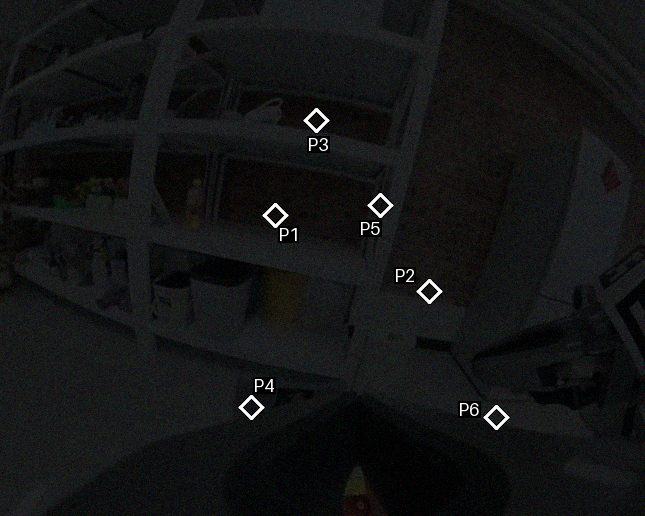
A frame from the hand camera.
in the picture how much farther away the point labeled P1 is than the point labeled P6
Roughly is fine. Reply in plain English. From the camera, the point labeled P1 is more distant than the point labeled P6 by 0.6 meters.
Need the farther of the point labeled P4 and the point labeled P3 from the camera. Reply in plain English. Out of the point labeled P4 and the point labeled P3, the one further from the camera is the point labeled P3.
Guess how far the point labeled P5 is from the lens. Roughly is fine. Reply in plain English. Seen from the camera, the point labeled P5 lies at a depth of 1.4 meters.
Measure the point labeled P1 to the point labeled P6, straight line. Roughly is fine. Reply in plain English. The direct distance between the point labeled P1 and the point labeled P6 works out to 1.7 meters.
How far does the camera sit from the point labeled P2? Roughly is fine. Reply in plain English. The point labeled P2 is at a depth of 1.5 meters.
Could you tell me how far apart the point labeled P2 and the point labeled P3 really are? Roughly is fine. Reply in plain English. distance from the point labeled P2 to the point labeled P3 is roughly 1.3 meters
